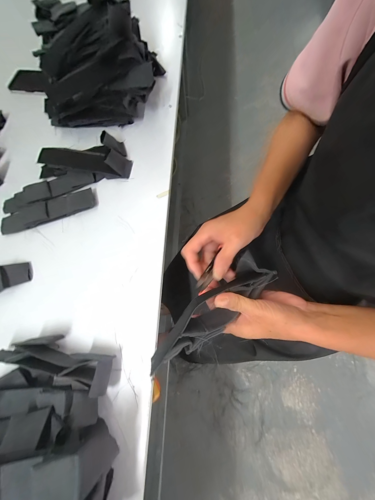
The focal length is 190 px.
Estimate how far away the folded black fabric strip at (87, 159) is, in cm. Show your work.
Edge pixels: (41, 148), (132, 166)
Real size ≈ 19.7 cm
Apparent size = √((132 - 41)² + (166 - 148)²) = 93 px
Depth = focal length · real size / apparent size = 190 · 19.7 / 93 = 40.2 cm
